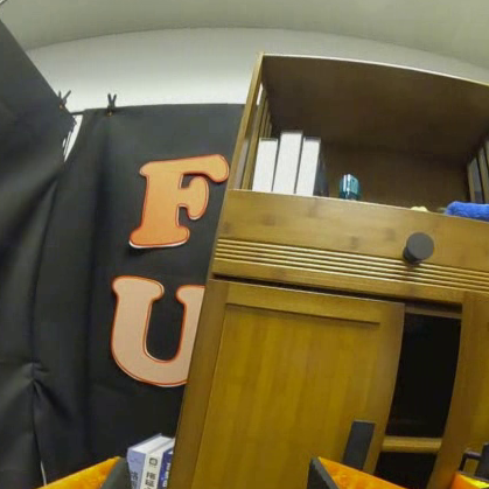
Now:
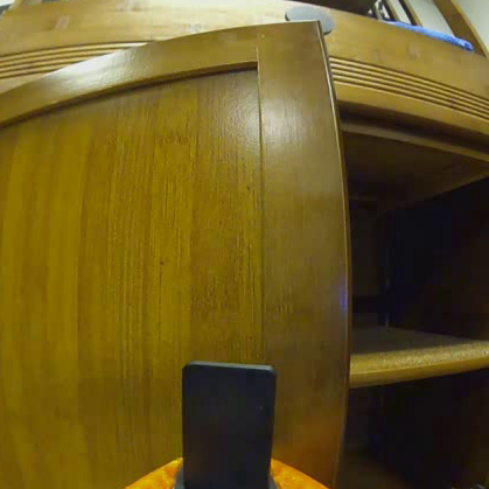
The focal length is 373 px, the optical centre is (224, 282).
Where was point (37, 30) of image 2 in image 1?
[258, 223]
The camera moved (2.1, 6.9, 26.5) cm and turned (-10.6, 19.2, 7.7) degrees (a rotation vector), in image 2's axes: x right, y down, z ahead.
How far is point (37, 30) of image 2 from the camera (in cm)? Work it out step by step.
In image 1: (258, 223)
Lens distortion: too large to triangulate
Depth ≈ 23.3 cm
